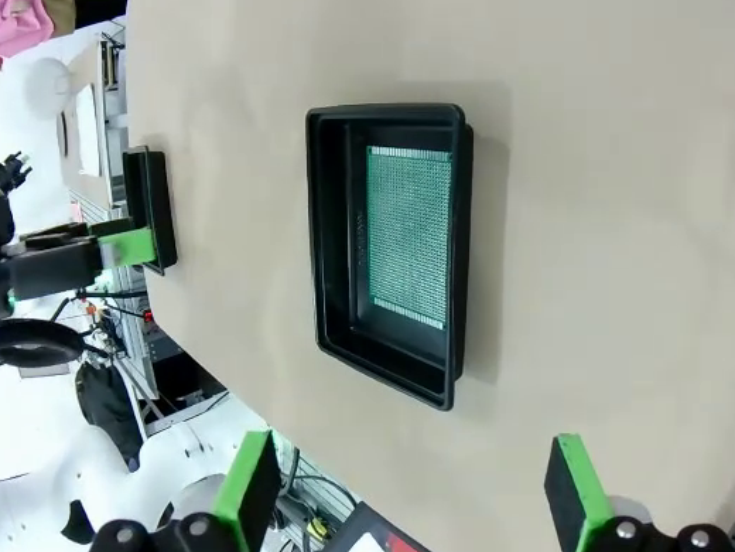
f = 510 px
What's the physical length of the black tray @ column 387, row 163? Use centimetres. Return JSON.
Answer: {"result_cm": 18.8}
